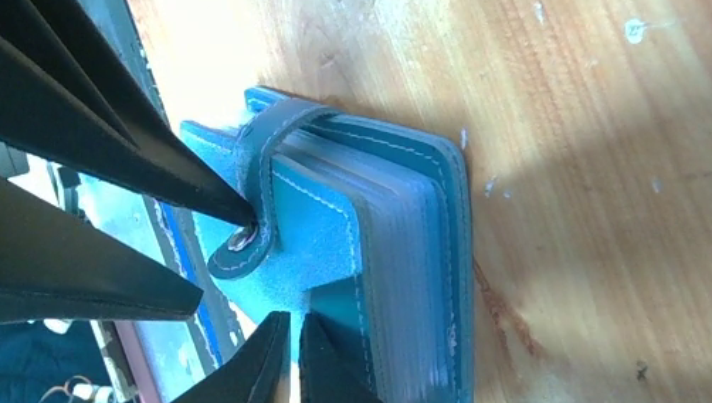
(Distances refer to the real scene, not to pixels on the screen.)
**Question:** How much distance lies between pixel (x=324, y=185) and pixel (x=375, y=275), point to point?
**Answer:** It comes to 2.0 centimeters.

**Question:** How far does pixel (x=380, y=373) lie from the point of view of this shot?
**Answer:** About 12.0 centimeters from the camera.

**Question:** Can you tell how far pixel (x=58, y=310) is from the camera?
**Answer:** Somewhere near 12.4 centimeters.

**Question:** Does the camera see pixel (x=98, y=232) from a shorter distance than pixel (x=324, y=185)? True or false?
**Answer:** False

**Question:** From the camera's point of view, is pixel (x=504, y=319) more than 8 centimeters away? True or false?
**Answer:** True

